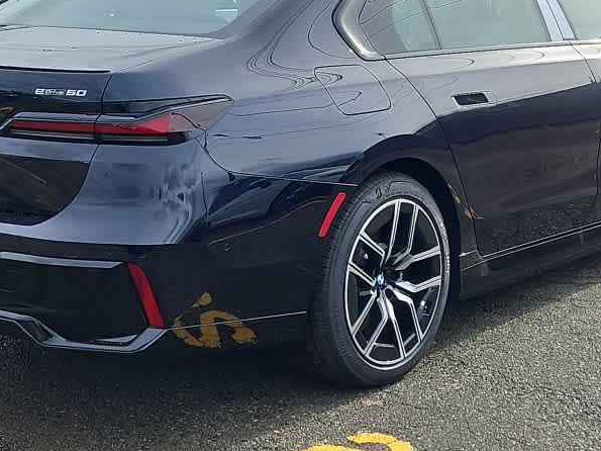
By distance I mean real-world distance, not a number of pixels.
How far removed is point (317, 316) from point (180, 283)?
20.7 inches

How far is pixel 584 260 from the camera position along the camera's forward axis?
5.54 m

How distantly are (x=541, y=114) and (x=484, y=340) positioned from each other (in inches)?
34.4

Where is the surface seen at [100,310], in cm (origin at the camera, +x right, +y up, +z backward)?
(-55, -23, -323)

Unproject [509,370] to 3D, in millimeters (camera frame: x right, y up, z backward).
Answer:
(723, -500, -4059)

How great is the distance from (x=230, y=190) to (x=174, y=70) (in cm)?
38

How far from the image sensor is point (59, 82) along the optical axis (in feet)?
10.6

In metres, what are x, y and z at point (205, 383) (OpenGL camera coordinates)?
(-0.32, -0.53, -3.94)

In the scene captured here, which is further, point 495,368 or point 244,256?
point 495,368

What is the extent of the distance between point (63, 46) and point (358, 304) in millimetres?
1235

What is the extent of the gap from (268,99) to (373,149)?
0.40 meters

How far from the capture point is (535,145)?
4.34 meters

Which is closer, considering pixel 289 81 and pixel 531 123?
pixel 289 81

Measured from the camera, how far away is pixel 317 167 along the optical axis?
3.50 meters

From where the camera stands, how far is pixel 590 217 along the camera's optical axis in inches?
187

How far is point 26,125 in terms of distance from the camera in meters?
3.27

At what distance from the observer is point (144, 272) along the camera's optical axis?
10.5 ft

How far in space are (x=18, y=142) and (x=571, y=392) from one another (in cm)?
193

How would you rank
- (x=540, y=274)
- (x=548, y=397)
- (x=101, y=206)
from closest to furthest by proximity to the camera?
(x=101, y=206) < (x=548, y=397) < (x=540, y=274)

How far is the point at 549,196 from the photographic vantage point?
14.7ft

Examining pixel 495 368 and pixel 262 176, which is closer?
pixel 262 176

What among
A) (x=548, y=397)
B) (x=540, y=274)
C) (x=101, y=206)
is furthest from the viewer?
(x=540, y=274)

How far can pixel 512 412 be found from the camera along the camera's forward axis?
3680 millimetres
